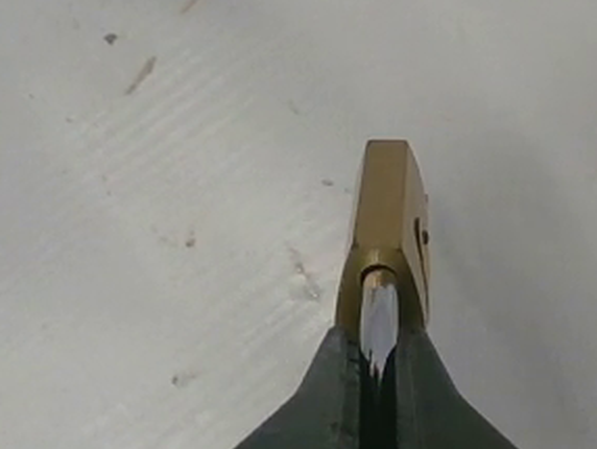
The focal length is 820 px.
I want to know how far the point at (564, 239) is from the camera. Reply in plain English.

It's roughly 245 millimeters from the lens.

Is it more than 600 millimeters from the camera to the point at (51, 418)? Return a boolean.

False

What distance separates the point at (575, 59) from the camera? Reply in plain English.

The point at (575, 59) sits about 251 millimeters away.

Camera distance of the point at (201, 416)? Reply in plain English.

256 millimeters, roughly.

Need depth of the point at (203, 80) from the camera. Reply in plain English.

268 millimeters, roughly.

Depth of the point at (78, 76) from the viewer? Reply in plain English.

About 275 millimeters from the camera.

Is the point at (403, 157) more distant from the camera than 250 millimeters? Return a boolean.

False

